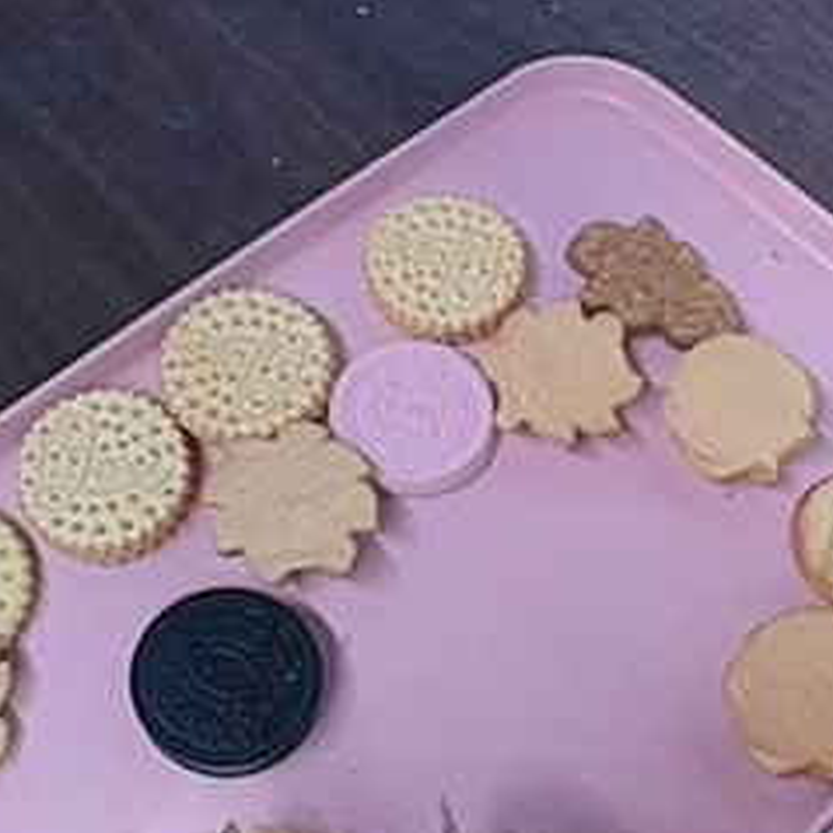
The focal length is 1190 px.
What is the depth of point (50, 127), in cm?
39.3
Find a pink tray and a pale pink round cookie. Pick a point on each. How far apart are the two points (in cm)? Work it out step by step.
Pink tray: at (533, 631), depth ≈ 28.3 cm
Pale pink round cookie: at (407, 404), depth ≈ 31.5 cm
Gap across the image ≈ 6.2 cm
Depth gap = 31.5 - 28.3 = 3.2 cm
Total distance = √(gap across the image² + depth gap²) = √(6.2² + 3.2²) = 7.0 cm
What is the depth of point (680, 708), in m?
0.268
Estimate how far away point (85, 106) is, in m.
0.399
